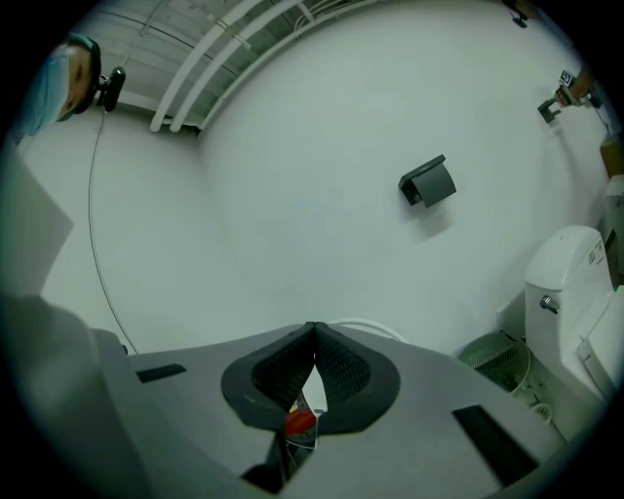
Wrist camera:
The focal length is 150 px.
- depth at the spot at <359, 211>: 0.60 meters
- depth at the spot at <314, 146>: 0.64 meters
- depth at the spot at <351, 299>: 0.66 meters
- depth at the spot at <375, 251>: 0.59 meters
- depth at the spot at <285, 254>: 0.77 meters
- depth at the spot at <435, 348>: 0.50 meters
